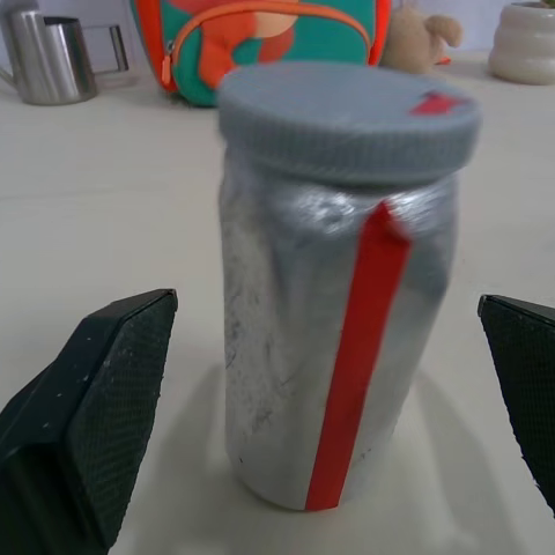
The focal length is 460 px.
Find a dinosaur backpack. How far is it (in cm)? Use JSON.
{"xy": [197, 41], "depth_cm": 41.1}
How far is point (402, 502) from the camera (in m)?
0.123
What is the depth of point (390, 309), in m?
0.082
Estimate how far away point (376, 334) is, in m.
0.083
